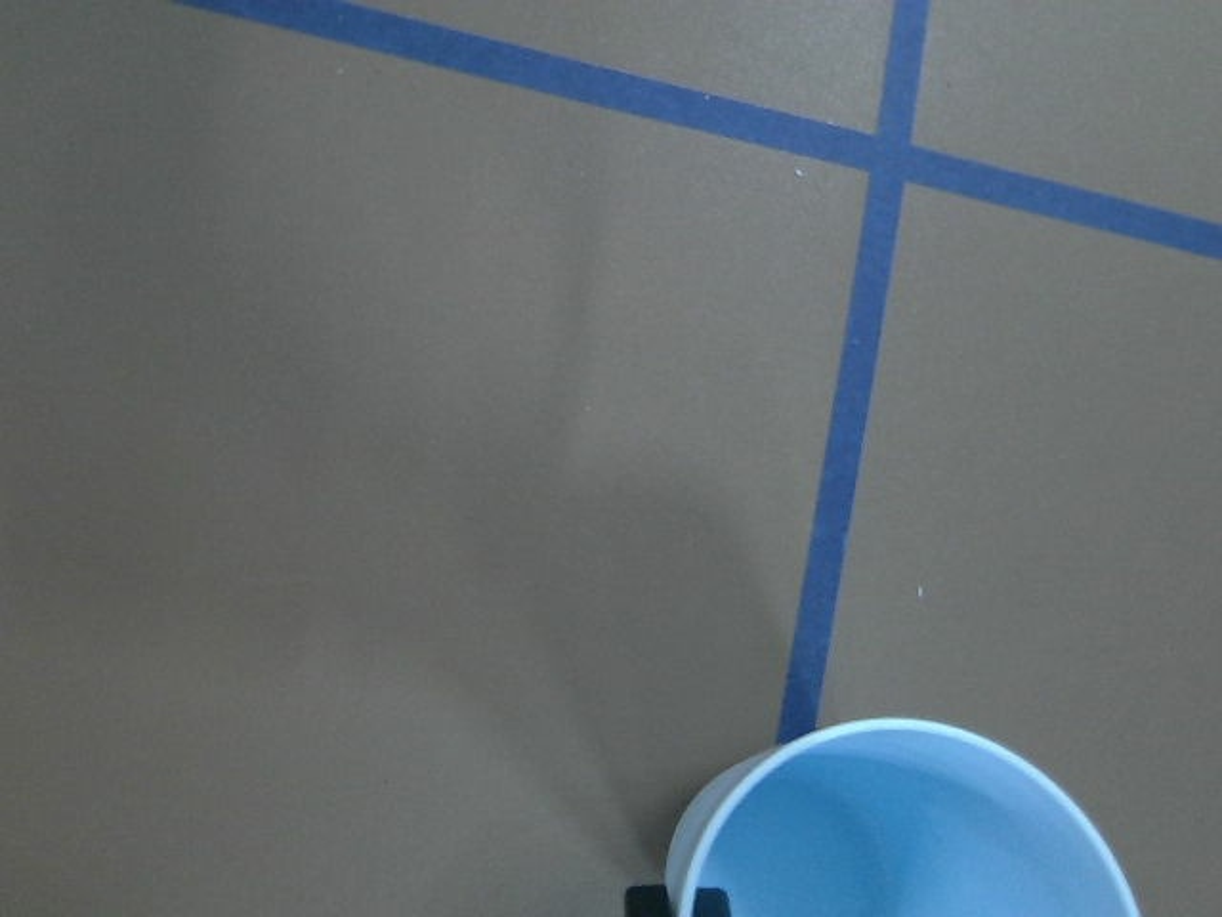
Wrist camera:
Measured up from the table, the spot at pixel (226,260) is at 0 mm.
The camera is 220 mm above the table.
